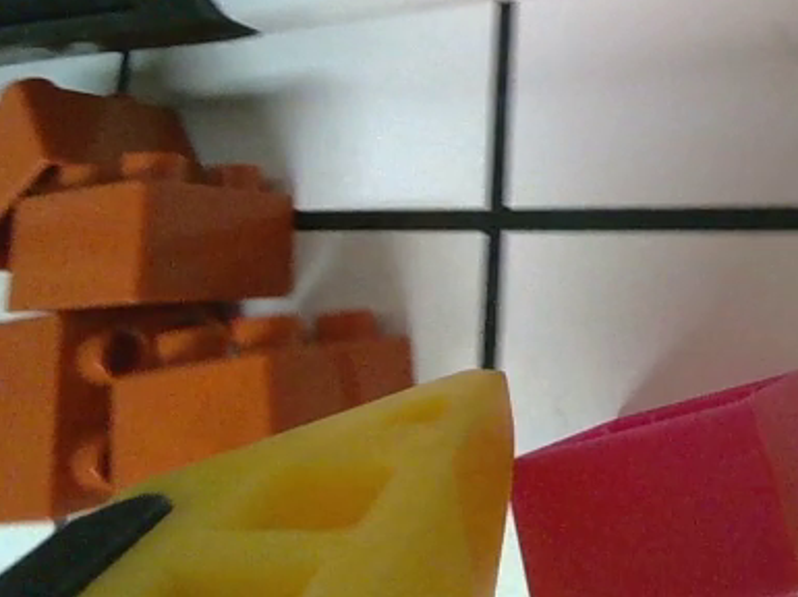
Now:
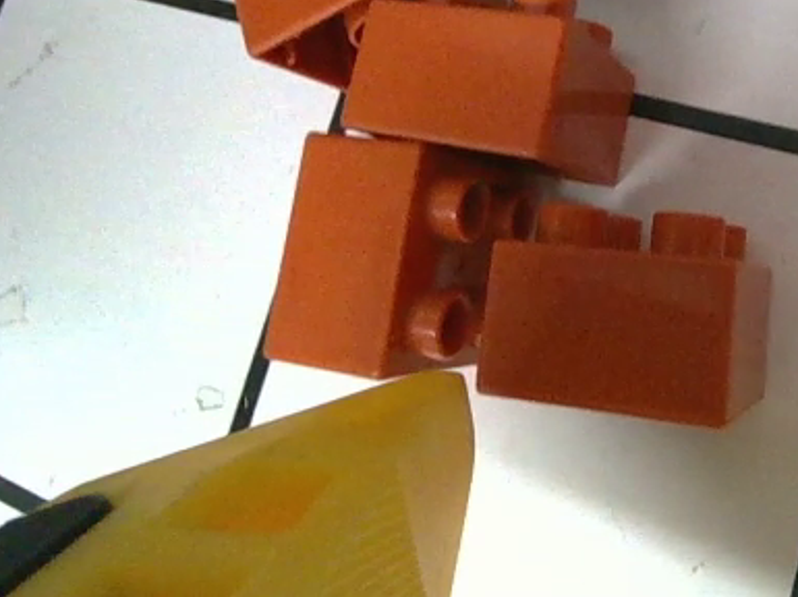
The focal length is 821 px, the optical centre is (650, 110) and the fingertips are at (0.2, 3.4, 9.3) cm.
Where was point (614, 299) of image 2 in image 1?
[195, 408]
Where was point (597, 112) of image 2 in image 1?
[227, 243]
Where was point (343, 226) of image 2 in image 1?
[13, 397]
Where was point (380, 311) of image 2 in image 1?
[43, 464]
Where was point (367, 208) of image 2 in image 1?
[27, 378]
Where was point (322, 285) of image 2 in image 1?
[3, 450]
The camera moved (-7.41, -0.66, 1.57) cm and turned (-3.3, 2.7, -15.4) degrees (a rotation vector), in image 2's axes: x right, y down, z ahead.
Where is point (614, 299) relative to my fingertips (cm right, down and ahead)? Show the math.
Same point in image 1: (195, 408)
Lens distortion: small
Corrected for the turn = (195, 408) rotated by (3.3, -2.7, 15.4) degrees = (92, 227)
Disparity in x = 92 − 614 = -522 px
Pixels from centre = 92 − 650 = -558 px
Depth = (focal length × move right − pixels from centre × move ahead) ÷ disparity = (821 × (-7.41) − (-558) × 1.57) ÷ (-522) = (-6083.61 − (-876.06)) ÷ (-522) = -5207.55 ÷ (-522) = 10.0 cm
Right of the camera = (x − centre x) × depth ÷ focal length = (614 − 650) × 10.0 ÷ 821 = -0.4 cm
Down from the camera = (y − centre y) × depth ÷ focal length = (299 − 110) × 10.0 ÷ 821 = 2.3 cm
Offset = (right, down, depth) − fingertips = (-0.4, 2.3, 10.0) − (0.2, 3.4, 9.3) = (-0.6, -1.1, 0.7) cm
Would the fingertips close on that exact spot? maybe
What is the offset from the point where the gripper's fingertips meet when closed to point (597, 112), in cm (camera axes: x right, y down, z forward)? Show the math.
Same point in image 1: (227, 243)
Lens distortion: small
Corrected for the turn = (227, 243) rotated by (3.3, -2.7, 15.4) degrees = (164, 74)
Disparity in x = 164 − 597 = -433 px
Pixels from centre = 164 − 650 = -486 px
Depth = (focal length × move right − pixels from centre × move ahead) ÷ disparity = (821 × (-7.41) − (-486) × 1.57) ÷ (-433) = (-6083.61 − (-763.02)) ÷ (-433) = -5320.59 ÷ (-433) = 12.3 cm
Right of the camera = (x − centre x) × depth ÷ focal length = (597 − 650) × 12.3 ÷ 821 = -0.8 cm
Down from the camera = (y − centre y) × depth ÷ focal length = (112 − 110) × 12.3 ÷ 821 = 0.0 cm
Offset = (right, down, depth) − fingertips = (-0.8, 0.0, 12.3) − (0.2, 3.4, 9.3) = (-1.0, -3.4, 3.0) cm
Would the fingertips close on that exact spot? no
